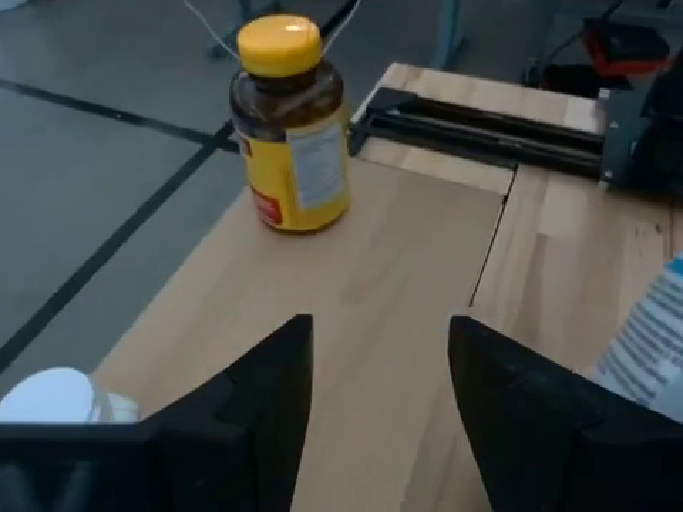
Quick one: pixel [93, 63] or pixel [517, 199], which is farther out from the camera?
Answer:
pixel [93, 63]
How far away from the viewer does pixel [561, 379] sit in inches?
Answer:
about 3 inches
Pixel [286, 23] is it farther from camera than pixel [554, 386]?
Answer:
yes
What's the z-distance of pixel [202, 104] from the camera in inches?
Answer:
about 86 inches
